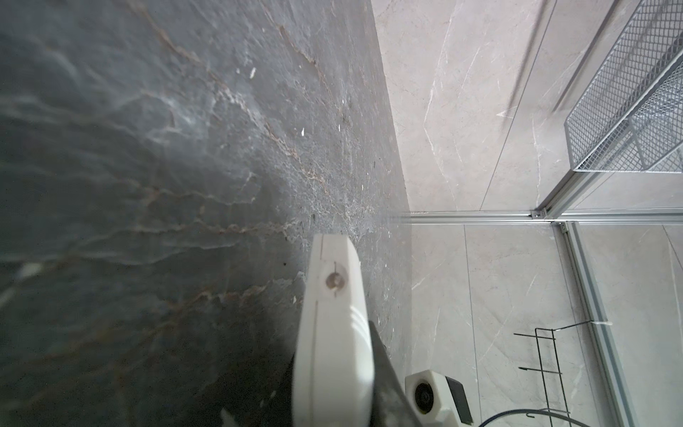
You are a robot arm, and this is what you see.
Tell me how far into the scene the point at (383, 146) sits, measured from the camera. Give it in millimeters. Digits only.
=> 352
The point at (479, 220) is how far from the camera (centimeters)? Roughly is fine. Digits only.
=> 83
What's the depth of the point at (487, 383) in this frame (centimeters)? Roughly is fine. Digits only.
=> 67
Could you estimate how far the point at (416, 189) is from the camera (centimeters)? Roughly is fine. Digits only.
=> 74
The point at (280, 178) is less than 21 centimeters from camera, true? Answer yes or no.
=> Yes.
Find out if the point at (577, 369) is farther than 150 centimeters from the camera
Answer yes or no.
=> No.
